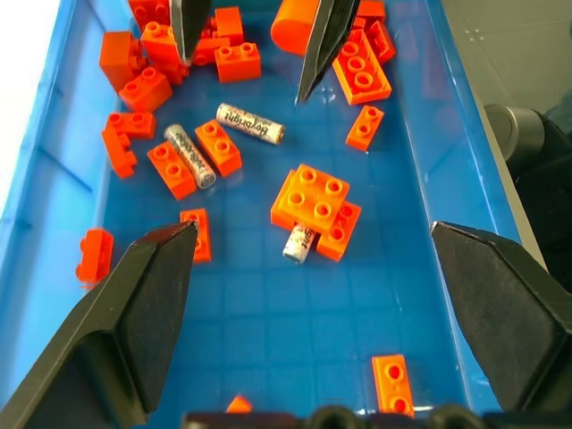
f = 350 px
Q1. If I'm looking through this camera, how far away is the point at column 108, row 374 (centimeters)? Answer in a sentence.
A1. The point at column 108, row 374 lies at roughly 6.0 centimeters from the camera.

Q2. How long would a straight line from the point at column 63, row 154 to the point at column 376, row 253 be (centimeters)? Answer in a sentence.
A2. In the real scene, the point at column 63, row 154 and the point at column 376, row 253 are separated by 18.4 centimeters, point to point.

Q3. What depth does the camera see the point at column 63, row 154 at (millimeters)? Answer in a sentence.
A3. In camera coordinates, the point at column 63, row 154 has a depth of 188 millimeters.

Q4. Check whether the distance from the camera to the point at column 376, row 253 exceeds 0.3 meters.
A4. No

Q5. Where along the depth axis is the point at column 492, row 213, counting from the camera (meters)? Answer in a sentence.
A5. The camera is separated from the point at column 492, row 213 by 0.159 meters.

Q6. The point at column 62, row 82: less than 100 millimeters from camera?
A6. No

